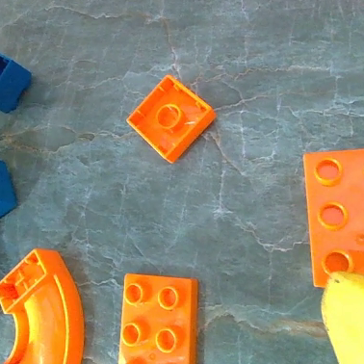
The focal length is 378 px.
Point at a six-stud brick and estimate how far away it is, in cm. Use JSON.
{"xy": [158, 320], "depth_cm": 15.6}
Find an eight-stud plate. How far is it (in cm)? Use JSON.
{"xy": [358, 214], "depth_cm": 12.7}
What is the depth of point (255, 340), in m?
0.147
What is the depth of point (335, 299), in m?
0.088
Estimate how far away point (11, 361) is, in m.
0.180
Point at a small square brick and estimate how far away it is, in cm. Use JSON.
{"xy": [172, 117], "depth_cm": 18.4}
